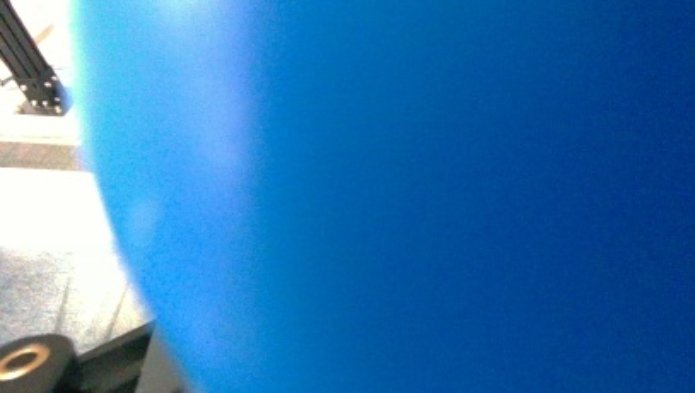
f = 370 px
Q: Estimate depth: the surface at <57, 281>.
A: about 14.5 inches
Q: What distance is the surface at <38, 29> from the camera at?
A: about 63.4 inches
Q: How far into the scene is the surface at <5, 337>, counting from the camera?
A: about 12.1 inches
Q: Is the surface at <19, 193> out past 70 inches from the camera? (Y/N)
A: N
